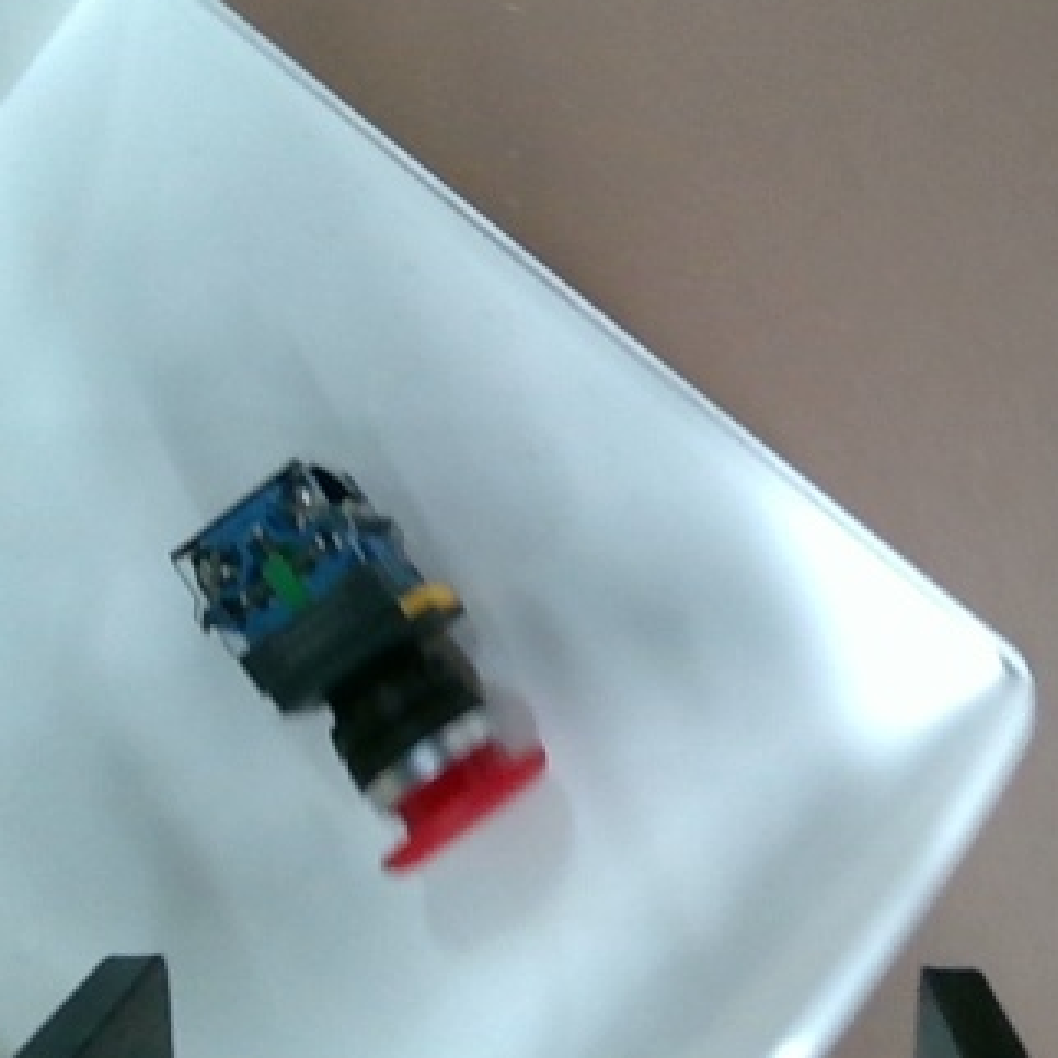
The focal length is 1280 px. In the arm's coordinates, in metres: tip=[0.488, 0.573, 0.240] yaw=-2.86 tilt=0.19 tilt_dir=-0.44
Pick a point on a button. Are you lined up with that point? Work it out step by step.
Button: pixel (340, 642)
Going straight down, the gripper lands at: (661, 813)
Offset right in the image ≈ -0.057 m
Offset up in the image ≈ 0.040 m
Image right, in the arm's axes = (cos(yaw), sin(yaw)) = (cos(-2.86), sin(-2.86)) = (-0.961, -0.278)
Image up, in the arm's axes = (-sin(yaw), cos(yaw)) = (0.278, -0.961)
Move = offset right × image right + offset up × image up = -0.057 × (-0.961, -0.278) + 0.040 × (0.278, -0.961) = (0.066, -0.023) m
New position = tip + move = (0.488, 0.573) + (0.066, -0.023) = (0.554, 0.550) m
Distance to move = √(0.066² + (-0.023)²) = 0.070 m
Lined up (within 0.02 m)? 0.070 ≥ 0.02, so no
